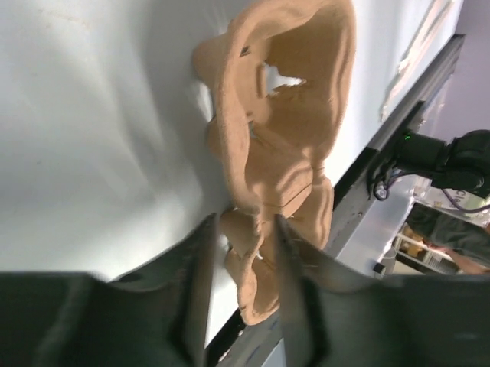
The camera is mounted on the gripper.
How far ahead of the fingertips is the tray at pixel 283,115, measured along the gripper's pointing direction?
(A) 337 millimetres (B) 156 millimetres (C) 73 millimetres
Answer: C
What side-to-side motion aligns the claw with the tray at pixel 283,115?
(A) left by 26 millimetres (B) right by 26 millimetres
Answer: B
